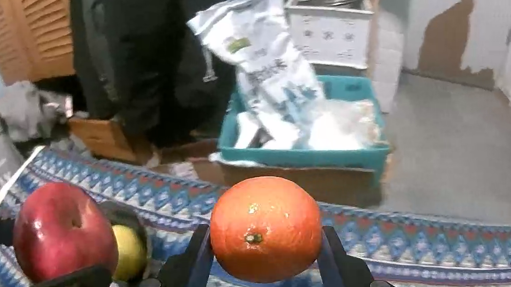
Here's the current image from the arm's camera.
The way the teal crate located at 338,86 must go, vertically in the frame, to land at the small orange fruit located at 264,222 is down.
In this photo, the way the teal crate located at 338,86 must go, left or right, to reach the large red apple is left.
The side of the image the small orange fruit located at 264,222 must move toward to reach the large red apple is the left.
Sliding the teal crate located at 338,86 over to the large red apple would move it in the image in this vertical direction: down.
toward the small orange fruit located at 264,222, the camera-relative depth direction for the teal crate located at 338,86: closer
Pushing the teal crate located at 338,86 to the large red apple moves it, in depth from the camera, closer
